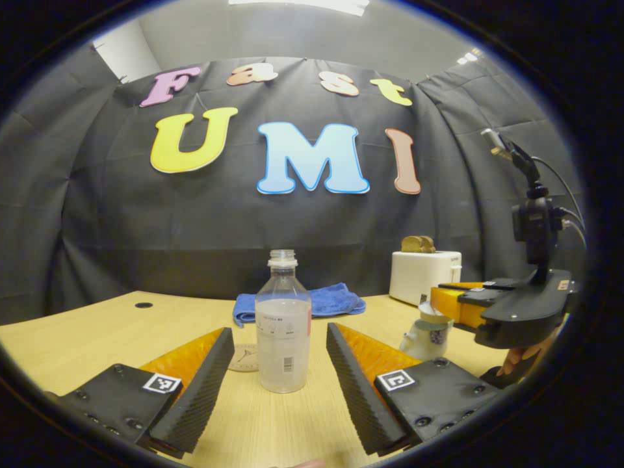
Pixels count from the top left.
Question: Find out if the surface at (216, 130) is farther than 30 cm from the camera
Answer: yes

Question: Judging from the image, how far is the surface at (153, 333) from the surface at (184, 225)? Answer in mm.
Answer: That's roughly 419 mm.

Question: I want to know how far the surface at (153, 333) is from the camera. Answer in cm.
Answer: About 30.8 cm.

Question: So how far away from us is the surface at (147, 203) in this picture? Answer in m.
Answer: Close to 0.570 m.

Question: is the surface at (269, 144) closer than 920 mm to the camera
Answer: yes

